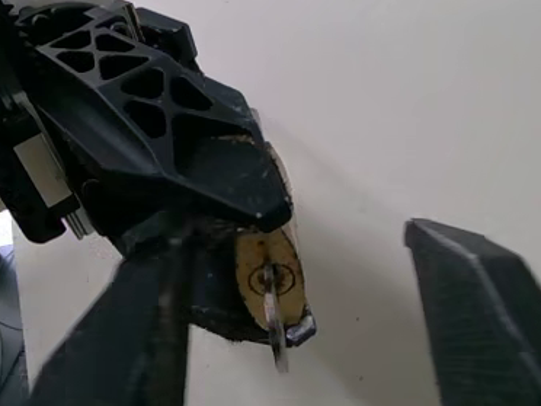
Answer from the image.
Input: 200 millimeters: is the surface at (249, 150) farther than that from the camera? Yes or no?
Output: no
Input: Report the depth value at the small silvery key @ (278, 341). [mm] No need to be exact.
Output: 108 millimeters
Input: Along the viewing direction, how far away is the surface at (485, 319) in mm? No need to be exact.
Output: 73 millimeters
Input: how far away is the surface at (512, 277) from the camera in this shot
[mm] No need to be exact.
Output: 76 millimeters
Input: Distance from camera to the surface at (237, 223): does it exceed 56 millimeters? Yes or no?
Output: yes
Input: Is the surface at (506, 303) nearer the camera than the surface at (243, 108) is? Yes or no?
Output: yes
Input: Can you tell how far the surface at (188, 63) is from the camera in mm? No need to be exact.
Output: 153 millimeters
